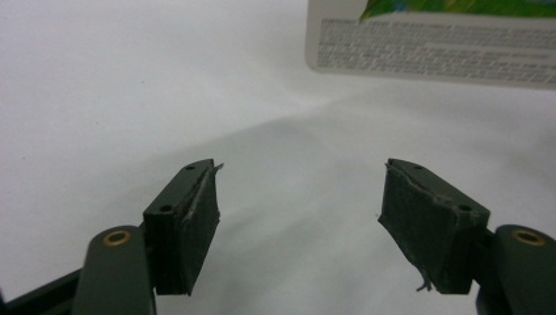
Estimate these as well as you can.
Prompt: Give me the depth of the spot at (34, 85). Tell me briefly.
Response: It's about 14.5 centimetres away.

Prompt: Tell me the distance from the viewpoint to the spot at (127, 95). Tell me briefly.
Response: 15.4 centimetres.

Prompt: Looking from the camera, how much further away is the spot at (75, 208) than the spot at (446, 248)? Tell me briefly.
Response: The gap is 5.0 centimetres.

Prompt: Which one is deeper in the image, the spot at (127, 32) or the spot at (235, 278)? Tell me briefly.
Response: The spot at (127, 32) is deeper.

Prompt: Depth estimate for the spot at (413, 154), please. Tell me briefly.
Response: The camera is 17.2 centimetres from the spot at (413, 154).

